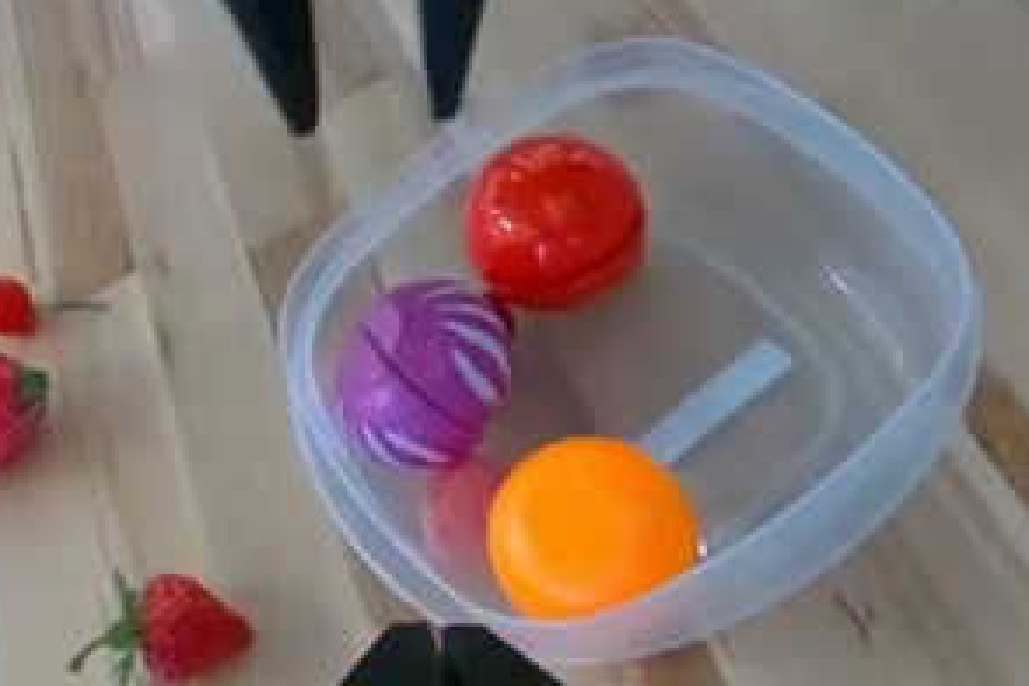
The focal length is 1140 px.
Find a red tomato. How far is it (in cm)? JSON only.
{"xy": [558, 211], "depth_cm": 31.8}
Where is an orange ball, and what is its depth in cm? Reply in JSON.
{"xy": [596, 530], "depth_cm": 27.3}
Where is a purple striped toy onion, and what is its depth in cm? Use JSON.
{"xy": [425, 372], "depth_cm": 30.8}
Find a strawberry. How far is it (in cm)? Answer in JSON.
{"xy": [183, 631], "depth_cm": 34.2}
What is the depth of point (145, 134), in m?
0.47
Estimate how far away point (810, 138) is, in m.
0.35
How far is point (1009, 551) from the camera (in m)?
0.28
